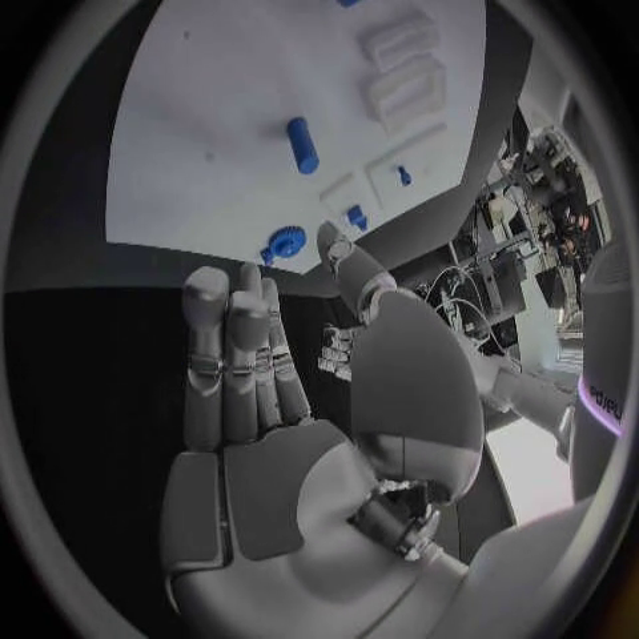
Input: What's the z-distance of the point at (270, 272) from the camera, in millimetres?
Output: 401 mm
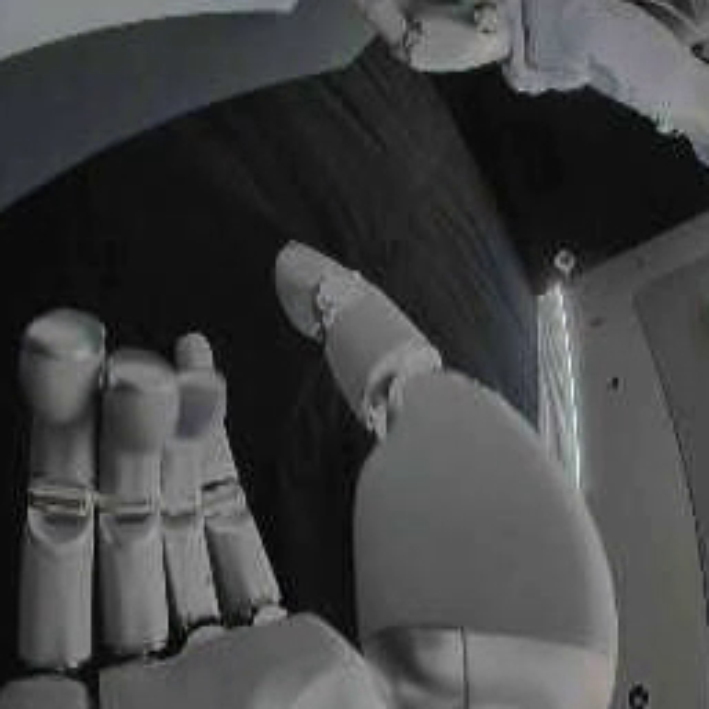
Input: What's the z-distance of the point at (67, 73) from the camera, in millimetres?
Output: 175 mm
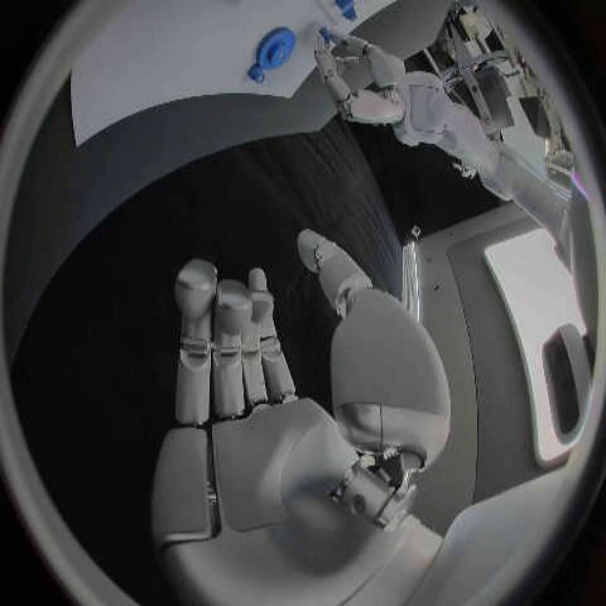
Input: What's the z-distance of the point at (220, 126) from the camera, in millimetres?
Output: 232 mm
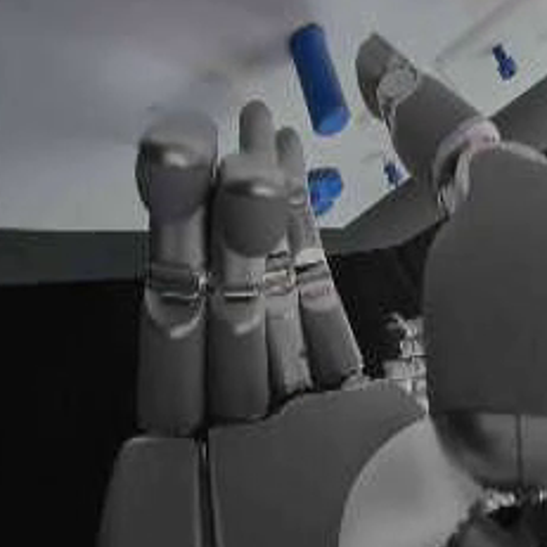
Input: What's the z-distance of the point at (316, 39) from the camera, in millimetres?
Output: 114 mm
